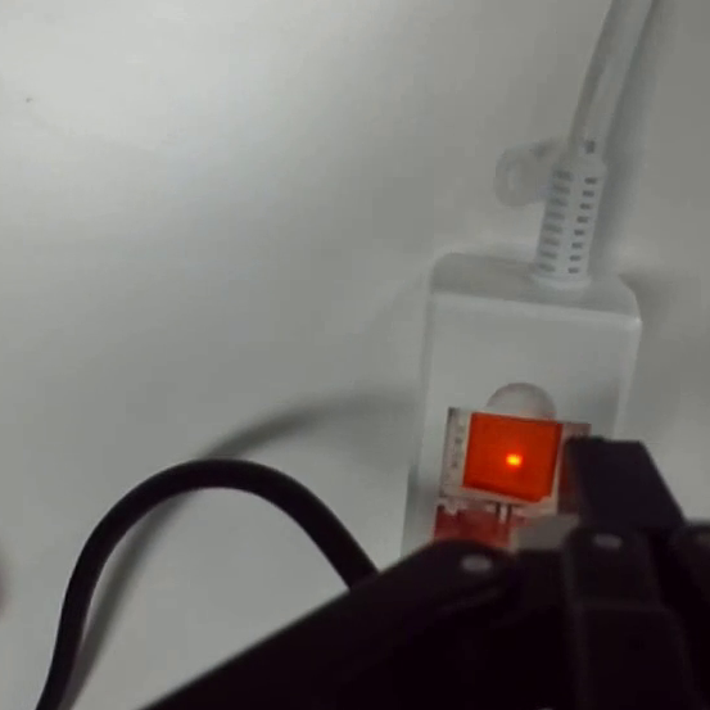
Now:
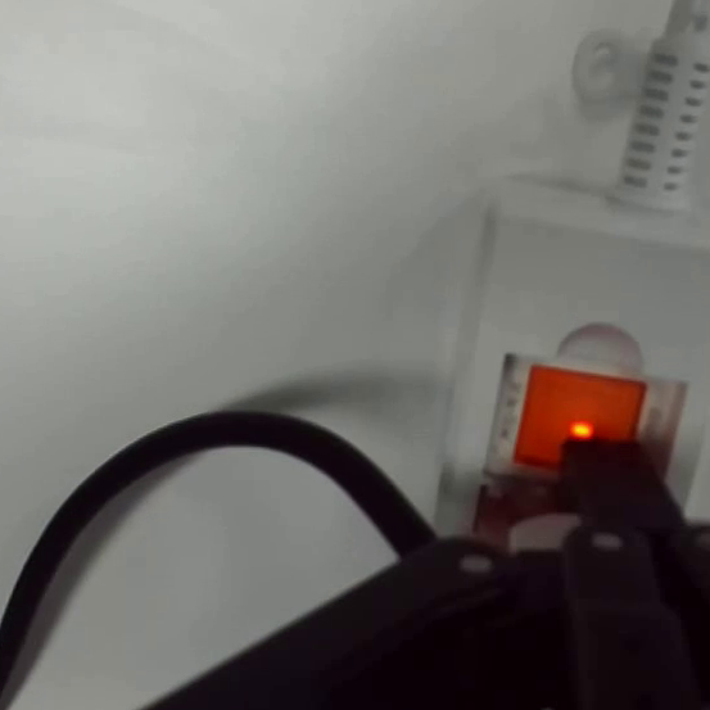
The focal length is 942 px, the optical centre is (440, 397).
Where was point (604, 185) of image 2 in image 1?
[523, 265]
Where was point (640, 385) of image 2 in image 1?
[556, 425]
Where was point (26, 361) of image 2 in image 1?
[83, 423]
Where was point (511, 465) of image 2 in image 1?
[461, 489]
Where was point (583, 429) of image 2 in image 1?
[515, 459]
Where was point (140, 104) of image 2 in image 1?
[160, 223]
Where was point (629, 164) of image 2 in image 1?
[541, 254]
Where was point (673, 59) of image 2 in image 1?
[569, 175]
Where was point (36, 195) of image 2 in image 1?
[83, 296]
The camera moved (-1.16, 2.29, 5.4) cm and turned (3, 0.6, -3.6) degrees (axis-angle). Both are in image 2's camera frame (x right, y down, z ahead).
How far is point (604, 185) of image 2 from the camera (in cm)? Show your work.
In image 1: (523, 265)
Lens distortion: small
Corrected for the turn = (523, 265) rotated by (-3, -0.6, 3.6) degrees = (519, 320)
Parallax in y = 320 - 185 = 135 px
Pixels from centre = 320 - 397 = -77 px
Depth = (focal length · move down - pixels from centre · move ahead) / parallax = (942 · 2.29 - (-77) · 5.4) / 135 = (2157.18 - (-415.8)) / 135 = 2572.98 / 135 = 19.1 cm
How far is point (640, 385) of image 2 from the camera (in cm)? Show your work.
In image 1: (556, 425)
Lens distortion: small
Corrected for the turn = (556, 425) rotated by (-3, -0.6, 3.6) degrees = (543, 481)
Parallax in x = 543 - 640 = -97 px
Pixels from centre = 543 - 440 = 103 px
Depth = (focal length · move right - pixels from centre · move ahead) / parallax = (942 · (-1.16) - 103 · 5.4) / (-97) = (-1092.72 - 556.2) / (-97) = -1648.92 / (-97) = 17.0 cm
